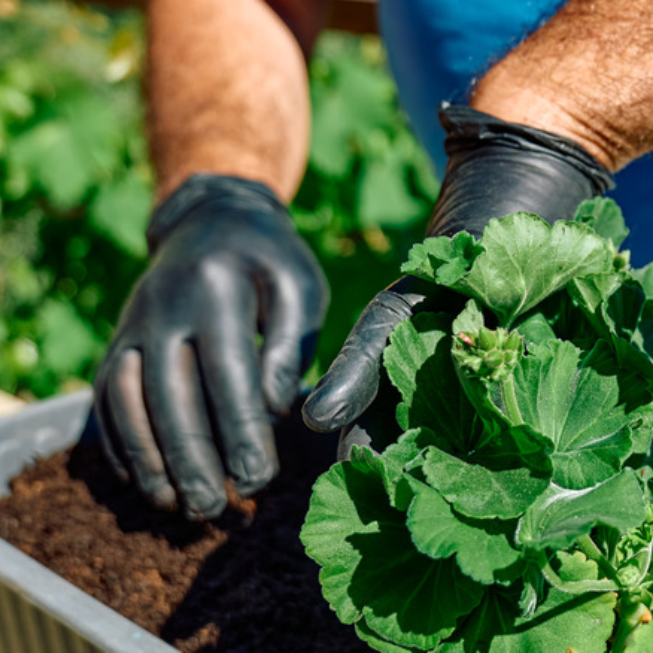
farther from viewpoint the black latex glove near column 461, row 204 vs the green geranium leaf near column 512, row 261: black latex glove
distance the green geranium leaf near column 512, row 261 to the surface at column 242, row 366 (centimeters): 28.6
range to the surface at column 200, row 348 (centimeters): 73.9
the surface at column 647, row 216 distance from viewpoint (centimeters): 78.4
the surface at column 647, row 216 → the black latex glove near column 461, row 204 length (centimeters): 20.6
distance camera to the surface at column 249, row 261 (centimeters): 78.6
